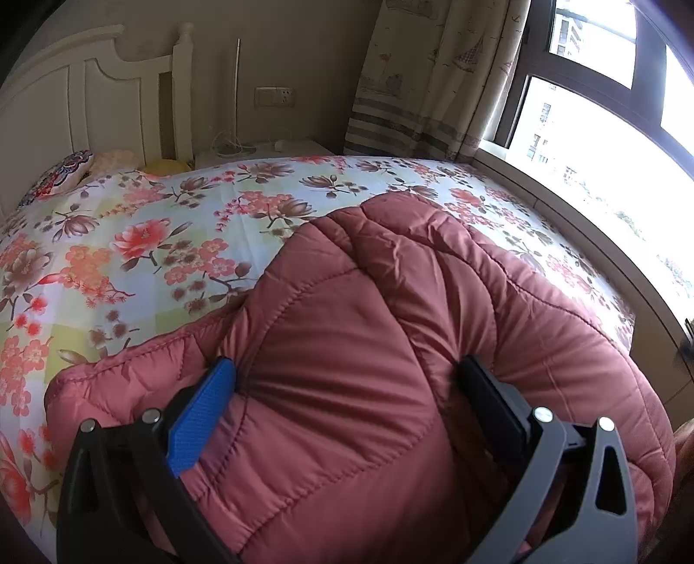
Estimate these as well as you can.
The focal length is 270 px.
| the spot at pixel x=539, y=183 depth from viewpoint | 19.8 inches. |
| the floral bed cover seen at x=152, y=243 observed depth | 9.1 inches. |
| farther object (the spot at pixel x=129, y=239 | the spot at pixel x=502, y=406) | The spot at pixel x=129, y=239. |
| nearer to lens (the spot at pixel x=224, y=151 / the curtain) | The curtain. |
